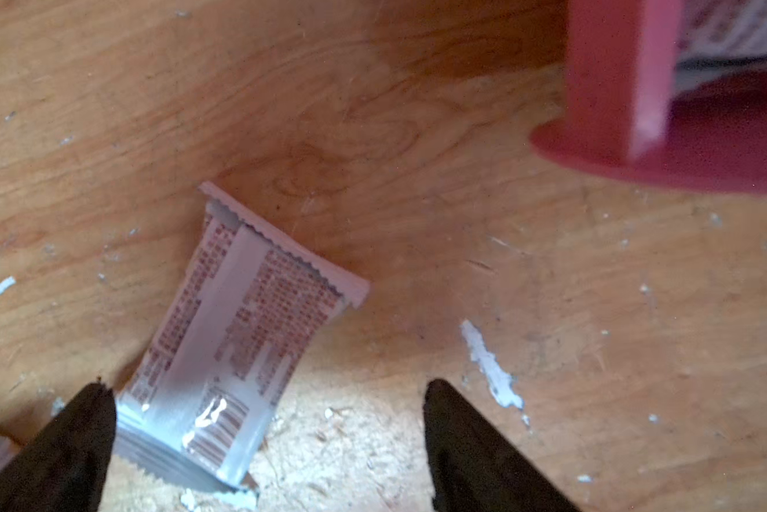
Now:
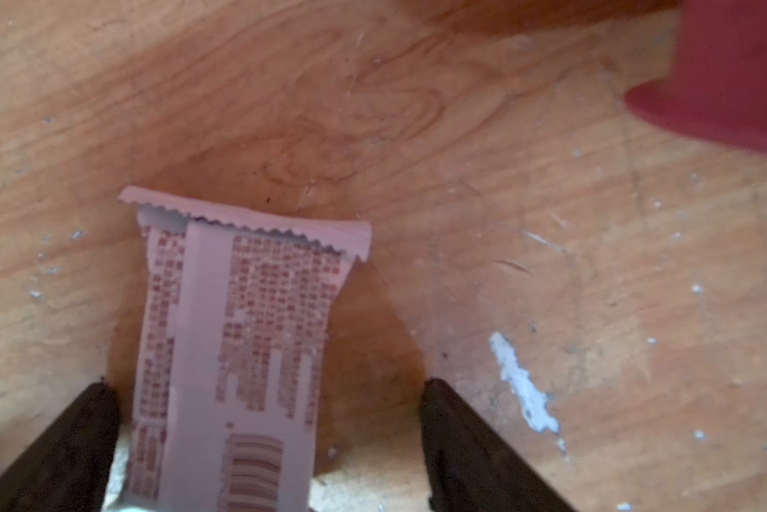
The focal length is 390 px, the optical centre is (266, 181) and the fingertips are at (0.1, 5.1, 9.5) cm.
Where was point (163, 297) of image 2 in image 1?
[204, 269]
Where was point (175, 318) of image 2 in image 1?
[207, 288]
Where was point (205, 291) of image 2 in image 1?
[234, 279]
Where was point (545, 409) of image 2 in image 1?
[510, 387]
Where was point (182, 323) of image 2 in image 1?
[210, 294]
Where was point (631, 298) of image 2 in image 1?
[584, 295]
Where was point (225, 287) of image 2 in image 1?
[250, 282]
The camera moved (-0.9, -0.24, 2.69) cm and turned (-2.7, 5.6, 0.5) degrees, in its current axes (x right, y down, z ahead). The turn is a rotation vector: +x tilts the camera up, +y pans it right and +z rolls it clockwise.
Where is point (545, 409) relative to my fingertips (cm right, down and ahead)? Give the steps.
Match in image 1: (510, 387)
Lens distortion: small
With the camera's turn undone = (510, 387) rotated by (2.7, -5.6, -0.5) degrees = (457, 352)
Disparity in x = 457 − 545 = -88 px
Pixels from centre = 457 − 266 = 191 px
Depth = (focal length × move right − pixels from centre × move ahead) ÷ disparity = (390 × (-0.9) − 191 × 2.69) ÷ (-88) = (-351 − 513.79) ÷ (-88) = -864.79 ÷ (-88) = 9.8 cm
Right of the camera ≈ 7.1 cm
Down from the camera ≈ 5.4 cm
Offset = (right, down, depth) − fingertips = (7.1, 5.4, 9.8) − (0.1, 5.1, 9.5) = (7.0, 0.3, 0.3) cm
Between the fingers? no
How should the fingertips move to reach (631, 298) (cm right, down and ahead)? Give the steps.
Match in image 1: (584, 295)
Lens distortion: small
With the camera's turn undone = (584, 295) rotated by (2.7, -5.6, -0.5) degrees = (523, 266)
Disparity in x = 523 − 631 = -108 px
Pixels from centre = 523 − 266 = 257 px
Depth = (focal length × move right − pixels from centre × move ahead) ÷ disparity = (390 × (-0.9) − 257 × 2.69) ÷ (-108) = (-351 − 691.33) ÷ (-108) = -1042.33 ÷ (-108) = 9.7 cm
Right of the camera ≈ 9.2 cm
Down from the camera ≈ 2.7 cm
Offset = (right, down, depth) − fingertips = (9.2, 2.7, 9.7) − (0.1, 5.1, 9.5) = (9.1, -2.4, 0.2) cm
Between the fingers? no
